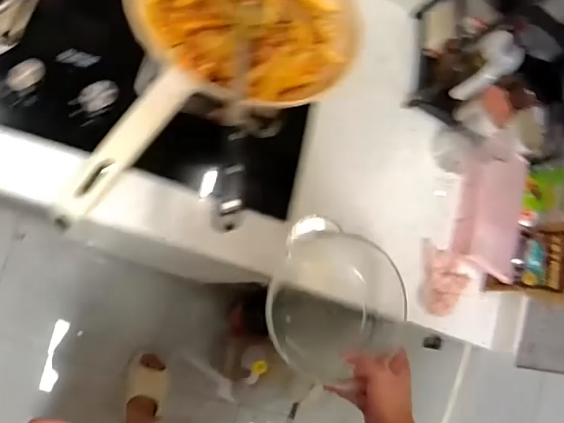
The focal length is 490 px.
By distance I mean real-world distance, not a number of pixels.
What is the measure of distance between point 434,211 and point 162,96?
20.39 inches

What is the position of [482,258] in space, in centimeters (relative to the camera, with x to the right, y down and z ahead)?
(36.2, 7.5, 81.0)

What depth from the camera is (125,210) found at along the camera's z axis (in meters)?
0.613

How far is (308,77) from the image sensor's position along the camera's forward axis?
62.7cm

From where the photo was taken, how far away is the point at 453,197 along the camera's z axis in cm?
83.4

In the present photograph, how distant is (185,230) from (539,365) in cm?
65.5

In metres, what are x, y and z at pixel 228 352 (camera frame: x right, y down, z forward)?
(-0.141, 0.391, 1.309)

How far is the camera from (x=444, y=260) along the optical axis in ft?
2.642

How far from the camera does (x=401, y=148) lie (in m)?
0.812

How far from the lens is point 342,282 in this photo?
700 mm

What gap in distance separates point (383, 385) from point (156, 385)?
89.8cm

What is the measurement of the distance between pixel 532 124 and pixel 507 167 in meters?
0.128

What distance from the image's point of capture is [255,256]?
2.165 feet

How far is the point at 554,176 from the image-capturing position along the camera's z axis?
0.884m

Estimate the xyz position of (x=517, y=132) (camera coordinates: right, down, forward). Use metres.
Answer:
(0.457, -0.152, 0.839)

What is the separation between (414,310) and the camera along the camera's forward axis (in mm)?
781
